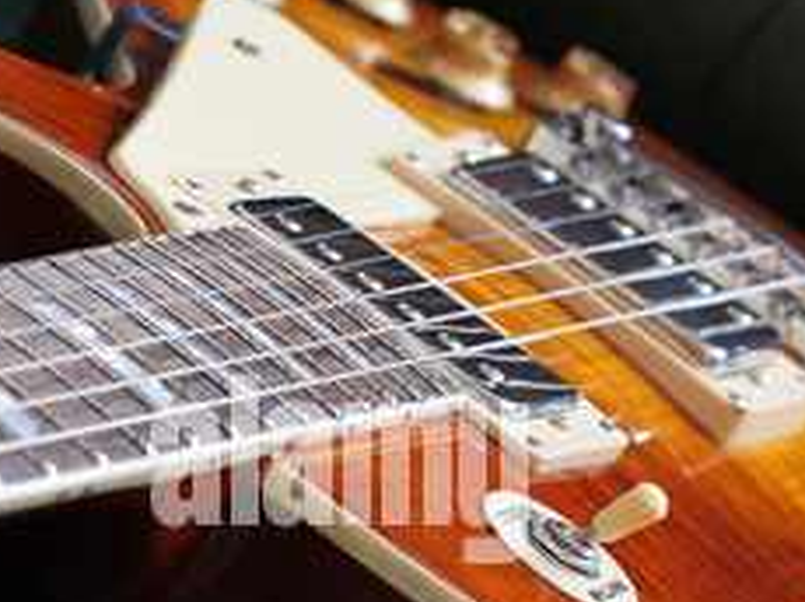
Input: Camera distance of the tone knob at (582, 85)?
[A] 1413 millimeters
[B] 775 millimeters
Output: B
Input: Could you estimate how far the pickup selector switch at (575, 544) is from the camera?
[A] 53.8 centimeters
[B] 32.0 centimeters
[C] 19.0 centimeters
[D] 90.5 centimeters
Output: A
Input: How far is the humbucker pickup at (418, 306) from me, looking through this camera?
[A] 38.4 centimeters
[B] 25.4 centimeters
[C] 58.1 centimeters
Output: C
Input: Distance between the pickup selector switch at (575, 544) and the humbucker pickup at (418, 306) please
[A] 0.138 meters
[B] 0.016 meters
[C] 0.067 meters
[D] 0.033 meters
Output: C
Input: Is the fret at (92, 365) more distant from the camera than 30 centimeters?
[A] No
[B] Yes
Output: B
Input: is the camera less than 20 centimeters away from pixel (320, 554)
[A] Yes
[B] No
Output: B
